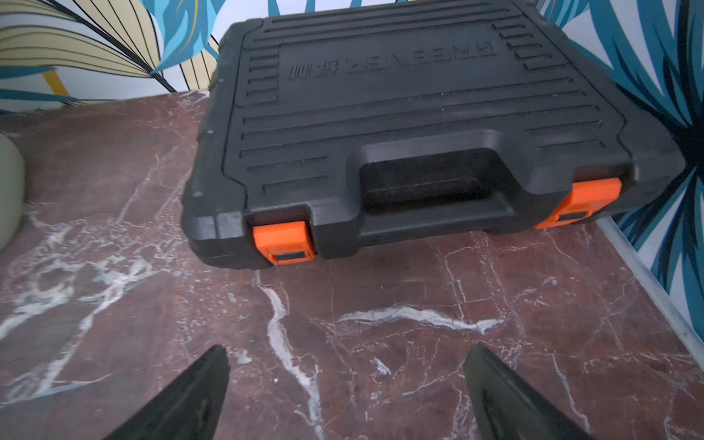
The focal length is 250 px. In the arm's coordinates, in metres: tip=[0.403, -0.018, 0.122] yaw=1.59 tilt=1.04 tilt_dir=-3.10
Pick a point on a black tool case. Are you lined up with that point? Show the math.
Black tool case: at (419, 125)
Going straight down, the gripper lands at: (352, 373)
Gap right in the picture ≈ 0.056 m
Gap up in the picture ≈ 0.153 m
Picture right, in the arm's axes = (cos(yaw), sin(yaw)) = (cos(1.59), sin(1.59)) = (-0.019, 1.000)
Picture up, in the arm's axes = (-sin(yaw), cos(yaw)) = (-1.000, -0.019)
Move = gap right × picture right + gap up × picture up = 0.056 × (-0.019, 1.000) + 0.153 × (-1.000, -0.019) = (-0.154, 0.053) m
New position = tip + move = (0.403, -0.018) + (-0.154, 0.053) = (0.249, 0.035) m
Length of the move = √((-0.154)² + 0.053²) = 0.163 m
Lined up (within 0.02 m)? 0.163 ≥ 0.02, so no
